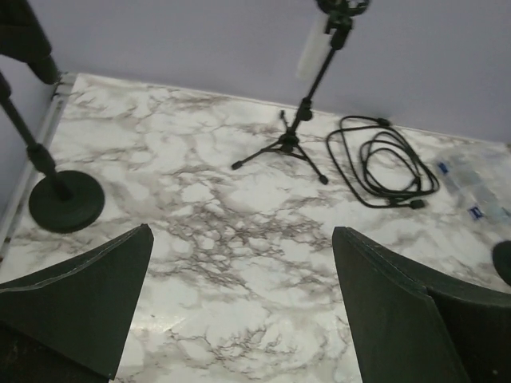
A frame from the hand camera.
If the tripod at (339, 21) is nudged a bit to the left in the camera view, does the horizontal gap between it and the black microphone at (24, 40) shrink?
yes

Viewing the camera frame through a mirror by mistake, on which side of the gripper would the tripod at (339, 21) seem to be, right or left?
left

